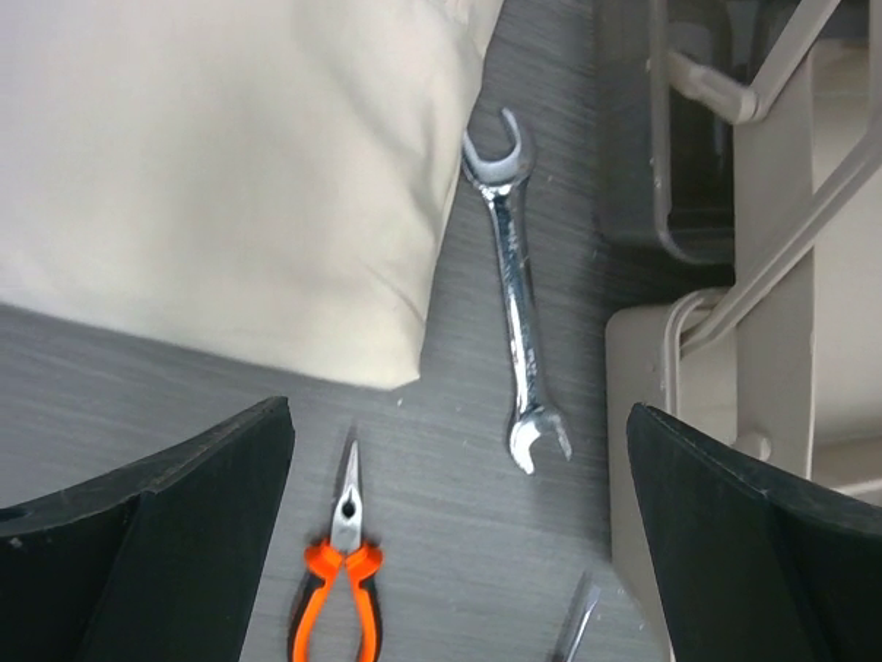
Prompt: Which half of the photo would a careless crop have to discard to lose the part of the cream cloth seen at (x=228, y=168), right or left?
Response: left

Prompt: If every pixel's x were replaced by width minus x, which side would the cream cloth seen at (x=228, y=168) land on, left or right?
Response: right

